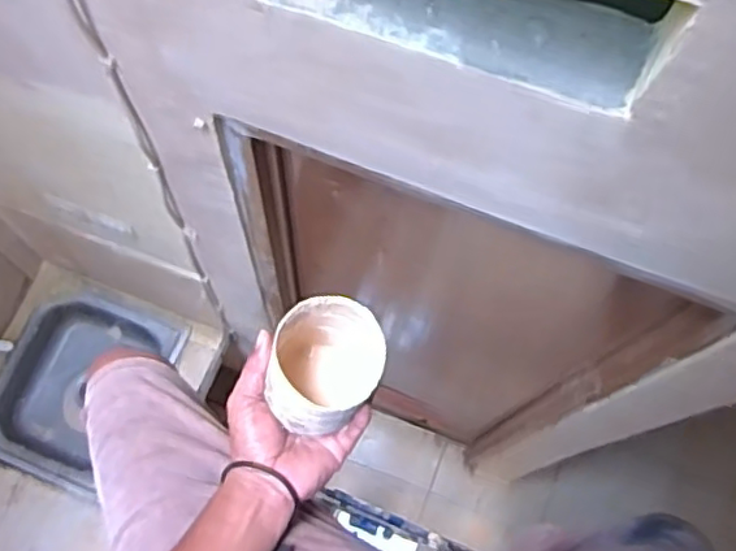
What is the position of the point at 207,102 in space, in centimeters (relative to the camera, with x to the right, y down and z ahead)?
(-19.0, -20.4, 92.0)

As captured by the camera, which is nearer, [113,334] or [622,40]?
[622,40]

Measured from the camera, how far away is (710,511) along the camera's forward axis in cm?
243.0

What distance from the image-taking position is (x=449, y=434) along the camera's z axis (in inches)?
104.53

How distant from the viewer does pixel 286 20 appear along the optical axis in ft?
2.372

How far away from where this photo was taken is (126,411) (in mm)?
765

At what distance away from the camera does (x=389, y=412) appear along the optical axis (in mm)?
2712

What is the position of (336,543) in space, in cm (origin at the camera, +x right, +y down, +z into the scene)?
(-2.7, 23.3, 65.0)

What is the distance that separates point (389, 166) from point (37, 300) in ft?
4.807

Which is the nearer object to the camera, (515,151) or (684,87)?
(684,87)

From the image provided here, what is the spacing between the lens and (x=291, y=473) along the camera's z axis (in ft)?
2.030

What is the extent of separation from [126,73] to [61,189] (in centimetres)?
66.6

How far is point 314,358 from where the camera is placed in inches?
27.05

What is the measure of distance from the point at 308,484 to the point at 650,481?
7.353 ft

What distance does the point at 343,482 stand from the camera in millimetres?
2738

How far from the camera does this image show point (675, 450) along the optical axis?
2.530m

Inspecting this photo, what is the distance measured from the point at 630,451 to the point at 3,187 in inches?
82.12

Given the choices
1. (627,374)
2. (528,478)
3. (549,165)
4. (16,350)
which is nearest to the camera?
(549,165)

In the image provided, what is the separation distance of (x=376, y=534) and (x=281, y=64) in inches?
18.76

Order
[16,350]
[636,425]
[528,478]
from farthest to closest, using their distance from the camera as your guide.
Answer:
[528,478]
[16,350]
[636,425]

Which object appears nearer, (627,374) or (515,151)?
(515,151)

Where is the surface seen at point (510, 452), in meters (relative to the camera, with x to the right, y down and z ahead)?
(0.476, 0.596, 2.553)

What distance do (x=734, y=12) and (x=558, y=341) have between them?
78.65 inches
